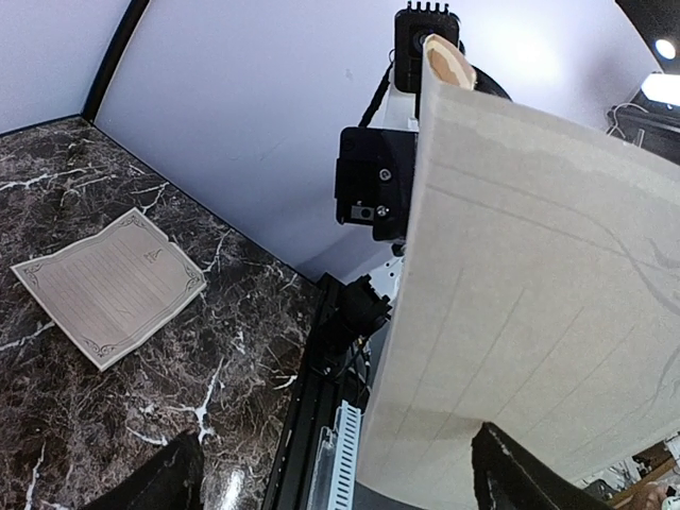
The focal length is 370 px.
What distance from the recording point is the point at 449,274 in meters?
0.08

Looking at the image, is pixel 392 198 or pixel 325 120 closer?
pixel 392 198

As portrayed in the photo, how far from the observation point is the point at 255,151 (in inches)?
29.35

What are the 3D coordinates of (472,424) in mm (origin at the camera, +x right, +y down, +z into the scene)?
(45, 53, 102)

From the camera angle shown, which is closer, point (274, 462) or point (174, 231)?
point (274, 462)

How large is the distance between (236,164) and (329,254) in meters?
0.29

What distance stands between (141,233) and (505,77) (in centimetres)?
72.5

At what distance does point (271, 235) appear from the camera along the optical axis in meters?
0.83

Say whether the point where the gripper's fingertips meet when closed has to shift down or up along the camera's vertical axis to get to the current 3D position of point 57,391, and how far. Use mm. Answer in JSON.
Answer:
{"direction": "down", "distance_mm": 92}

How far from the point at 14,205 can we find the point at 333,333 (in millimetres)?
580

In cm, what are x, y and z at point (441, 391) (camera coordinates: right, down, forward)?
(3.2, 3.9, 9.8)

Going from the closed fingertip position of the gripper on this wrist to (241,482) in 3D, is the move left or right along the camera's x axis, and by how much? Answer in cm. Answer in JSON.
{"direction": "left", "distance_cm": 10.8}

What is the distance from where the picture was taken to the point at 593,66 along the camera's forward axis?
554 mm

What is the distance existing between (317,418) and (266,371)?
0.10 meters

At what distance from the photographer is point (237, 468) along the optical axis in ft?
1.24

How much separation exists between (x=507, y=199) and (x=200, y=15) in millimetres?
818

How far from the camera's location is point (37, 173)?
477 millimetres

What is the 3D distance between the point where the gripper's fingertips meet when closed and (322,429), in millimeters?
453

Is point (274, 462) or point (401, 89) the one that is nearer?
point (401, 89)

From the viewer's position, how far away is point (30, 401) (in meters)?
0.27

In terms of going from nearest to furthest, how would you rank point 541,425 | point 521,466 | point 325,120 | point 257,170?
point 521,466 → point 541,425 → point 325,120 → point 257,170

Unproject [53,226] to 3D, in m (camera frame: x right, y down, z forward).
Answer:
(-0.420, -0.045, 0.441)

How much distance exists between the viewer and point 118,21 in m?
0.61

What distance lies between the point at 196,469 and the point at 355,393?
557 millimetres

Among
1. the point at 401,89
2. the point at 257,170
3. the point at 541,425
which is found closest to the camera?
the point at 541,425

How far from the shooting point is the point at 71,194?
0.51 meters

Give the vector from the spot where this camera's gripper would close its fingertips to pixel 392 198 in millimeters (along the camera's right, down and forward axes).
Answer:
(33, -88, 114)
